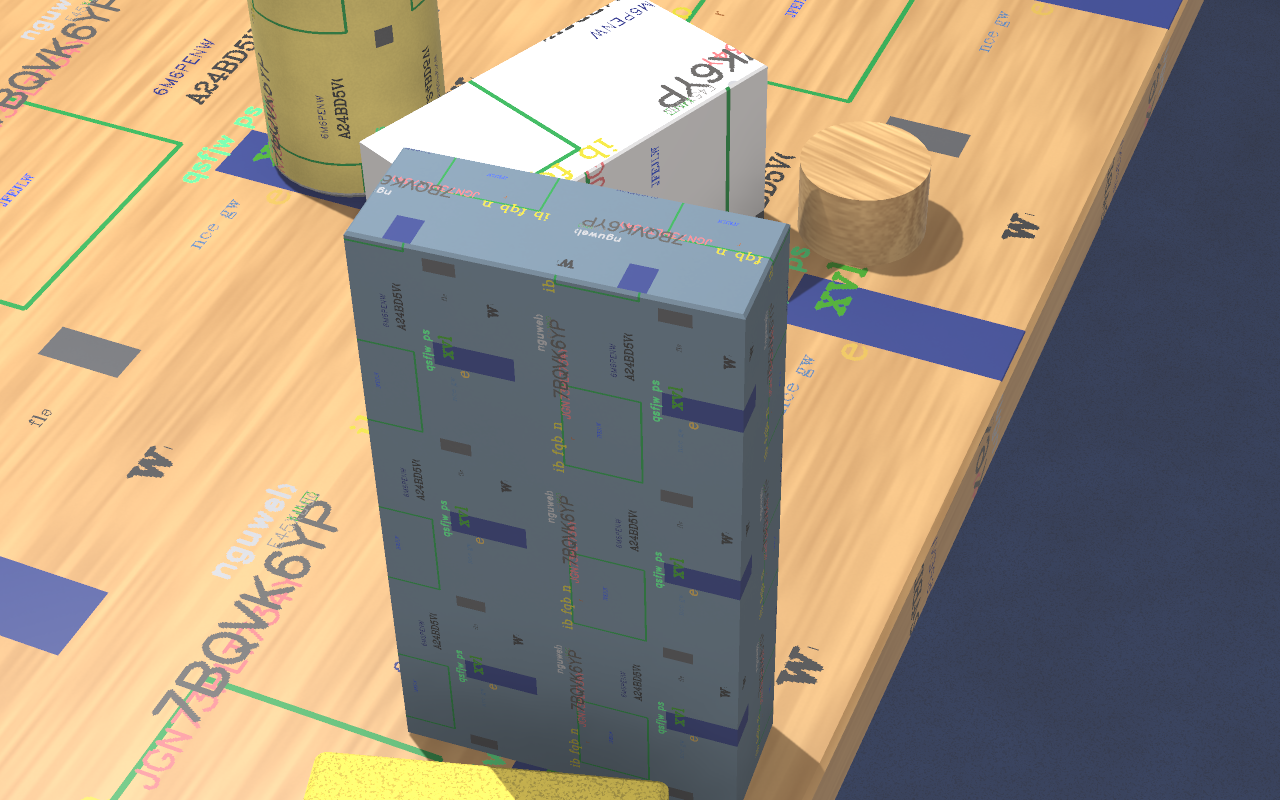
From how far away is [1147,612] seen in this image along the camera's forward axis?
1612 millimetres

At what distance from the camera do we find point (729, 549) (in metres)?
0.57

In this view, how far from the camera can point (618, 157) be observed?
748 mm

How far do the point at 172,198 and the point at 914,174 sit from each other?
10.54 inches

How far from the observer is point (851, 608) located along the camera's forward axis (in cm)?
70.3

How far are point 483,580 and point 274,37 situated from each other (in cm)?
27.4

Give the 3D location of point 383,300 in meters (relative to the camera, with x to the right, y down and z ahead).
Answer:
(-0.061, -0.024, 0.557)

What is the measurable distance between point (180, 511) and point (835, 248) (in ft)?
0.80

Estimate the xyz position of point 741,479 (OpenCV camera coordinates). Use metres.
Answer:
(0.024, 0.019, 0.556)

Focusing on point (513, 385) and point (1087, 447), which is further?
point (1087, 447)

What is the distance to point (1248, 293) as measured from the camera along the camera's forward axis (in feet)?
6.09

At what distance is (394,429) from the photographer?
58.6 centimetres

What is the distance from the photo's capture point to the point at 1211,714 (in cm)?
154.6

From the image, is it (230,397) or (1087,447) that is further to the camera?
(1087,447)

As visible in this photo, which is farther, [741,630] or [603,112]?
[603,112]

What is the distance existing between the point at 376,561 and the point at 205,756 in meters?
0.09

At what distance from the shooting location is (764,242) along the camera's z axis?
0.54 m
